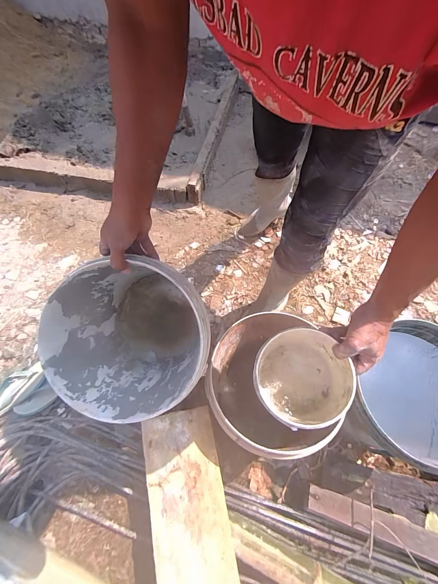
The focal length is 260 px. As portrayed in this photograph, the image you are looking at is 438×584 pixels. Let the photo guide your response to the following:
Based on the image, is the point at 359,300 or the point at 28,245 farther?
the point at 28,245

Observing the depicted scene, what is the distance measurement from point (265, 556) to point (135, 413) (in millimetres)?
440

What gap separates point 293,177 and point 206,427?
3.132ft

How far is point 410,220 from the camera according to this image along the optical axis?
383mm

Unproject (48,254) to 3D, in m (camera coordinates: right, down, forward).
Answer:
(-0.813, -0.178, 1.237)

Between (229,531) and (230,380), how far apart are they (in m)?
0.37

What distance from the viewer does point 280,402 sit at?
57.1 centimetres

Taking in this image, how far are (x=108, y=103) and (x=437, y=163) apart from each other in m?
2.09

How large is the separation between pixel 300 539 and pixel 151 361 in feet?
1.97

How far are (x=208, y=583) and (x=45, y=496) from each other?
49.7 cm

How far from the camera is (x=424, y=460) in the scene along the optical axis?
1.636ft

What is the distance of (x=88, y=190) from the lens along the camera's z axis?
56.93 inches

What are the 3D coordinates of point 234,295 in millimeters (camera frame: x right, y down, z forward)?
(64, 13, 1106)

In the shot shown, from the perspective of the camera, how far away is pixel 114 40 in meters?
0.33

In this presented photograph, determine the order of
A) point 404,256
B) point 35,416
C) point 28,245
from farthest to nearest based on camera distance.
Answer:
point 28,245
point 35,416
point 404,256

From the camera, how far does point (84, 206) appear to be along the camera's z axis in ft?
4.60

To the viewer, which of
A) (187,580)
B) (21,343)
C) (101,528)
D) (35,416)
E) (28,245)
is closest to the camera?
(187,580)

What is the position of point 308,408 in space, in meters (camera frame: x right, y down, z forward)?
(0.201, 0.261, 0.579)

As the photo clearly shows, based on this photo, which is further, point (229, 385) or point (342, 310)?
point (342, 310)

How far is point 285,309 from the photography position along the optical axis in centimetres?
105.2

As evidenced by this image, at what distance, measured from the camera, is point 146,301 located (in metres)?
0.83

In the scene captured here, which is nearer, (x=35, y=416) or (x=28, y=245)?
(x=35, y=416)

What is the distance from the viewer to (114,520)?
0.71 metres
